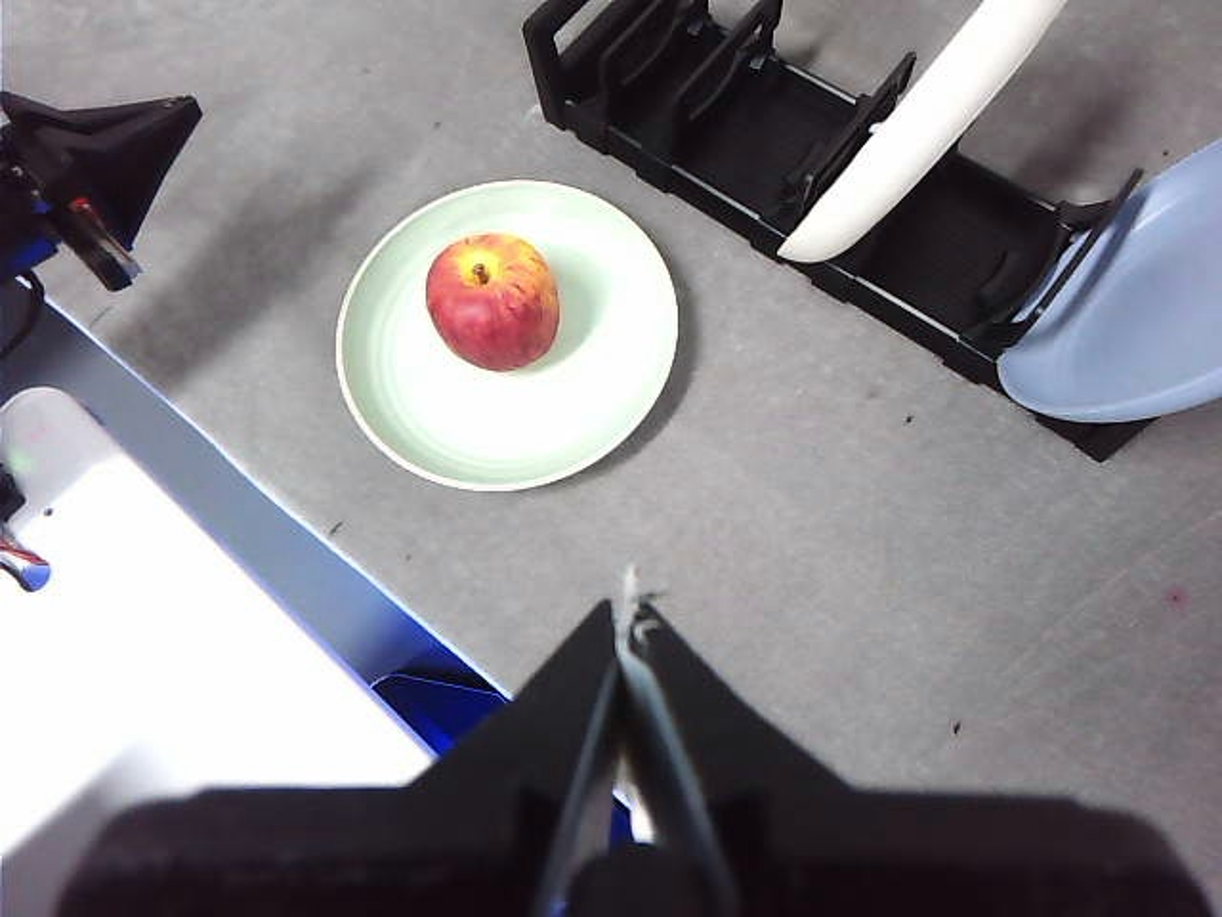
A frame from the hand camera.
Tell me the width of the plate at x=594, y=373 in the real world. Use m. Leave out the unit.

0.196

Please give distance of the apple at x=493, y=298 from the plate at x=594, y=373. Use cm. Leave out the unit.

7.8

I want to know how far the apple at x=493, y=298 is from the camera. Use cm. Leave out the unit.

45.0

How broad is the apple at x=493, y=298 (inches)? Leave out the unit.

2.8

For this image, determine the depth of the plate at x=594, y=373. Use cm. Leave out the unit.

49.8

